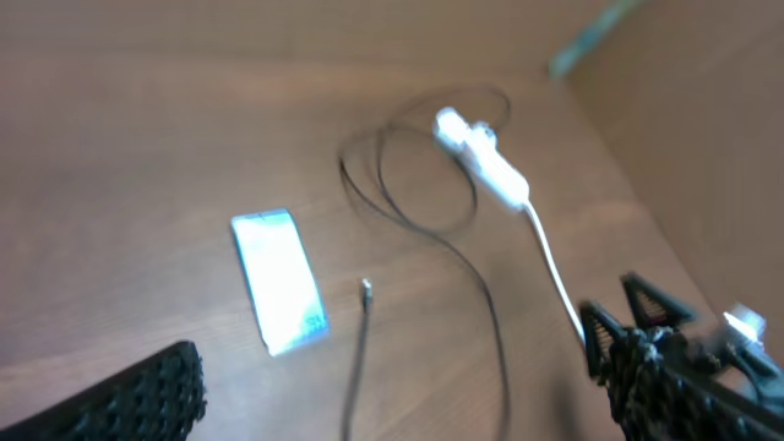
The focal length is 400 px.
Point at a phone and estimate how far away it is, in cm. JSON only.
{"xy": [289, 312], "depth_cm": 46.1}
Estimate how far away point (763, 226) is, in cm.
76.2
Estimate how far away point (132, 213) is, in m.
0.44
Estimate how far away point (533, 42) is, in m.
0.89
